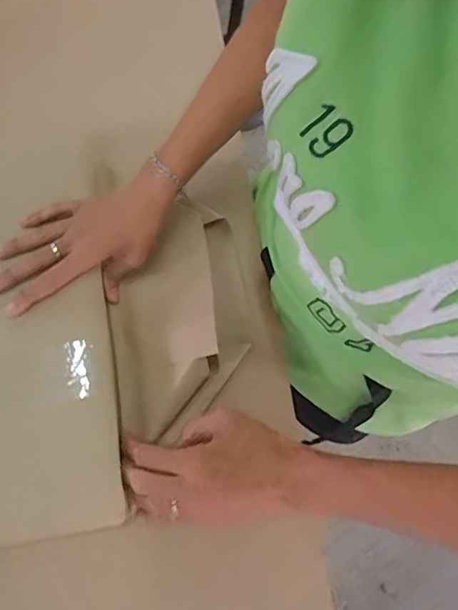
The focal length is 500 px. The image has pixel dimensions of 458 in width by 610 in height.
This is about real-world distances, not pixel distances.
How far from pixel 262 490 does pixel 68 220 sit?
28.6cm

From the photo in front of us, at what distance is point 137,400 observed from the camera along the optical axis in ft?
1.484

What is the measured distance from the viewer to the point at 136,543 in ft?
1.584

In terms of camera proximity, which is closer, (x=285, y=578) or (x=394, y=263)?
(x=394, y=263)

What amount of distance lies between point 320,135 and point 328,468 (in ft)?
0.860

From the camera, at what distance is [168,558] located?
0.477 meters

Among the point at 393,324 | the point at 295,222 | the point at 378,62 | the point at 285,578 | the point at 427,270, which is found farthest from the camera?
the point at 285,578

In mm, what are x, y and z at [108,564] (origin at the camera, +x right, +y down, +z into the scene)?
(-110, 230, 471)

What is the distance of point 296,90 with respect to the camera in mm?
246

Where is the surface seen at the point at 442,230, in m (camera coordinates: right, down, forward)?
(0.093, -0.034, 0.225)

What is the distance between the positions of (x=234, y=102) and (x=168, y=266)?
0.172 metres

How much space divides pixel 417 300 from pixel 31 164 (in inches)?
24.08

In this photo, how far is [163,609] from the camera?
453mm

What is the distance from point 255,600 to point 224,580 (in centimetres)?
3.0

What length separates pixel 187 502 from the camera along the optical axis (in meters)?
0.411

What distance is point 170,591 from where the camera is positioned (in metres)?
0.461

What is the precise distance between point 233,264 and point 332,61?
0.297 m

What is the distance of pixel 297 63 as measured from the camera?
0.783 ft

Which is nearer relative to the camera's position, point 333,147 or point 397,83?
point 397,83

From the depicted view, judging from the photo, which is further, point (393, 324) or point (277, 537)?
point (277, 537)

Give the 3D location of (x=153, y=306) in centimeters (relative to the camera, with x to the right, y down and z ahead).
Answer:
(-7.3, 0.0, 47.3)

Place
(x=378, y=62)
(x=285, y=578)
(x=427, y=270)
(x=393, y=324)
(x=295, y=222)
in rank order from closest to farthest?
(x=378, y=62)
(x=427, y=270)
(x=393, y=324)
(x=295, y=222)
(x=285, y=578)

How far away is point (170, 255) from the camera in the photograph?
0.491 m
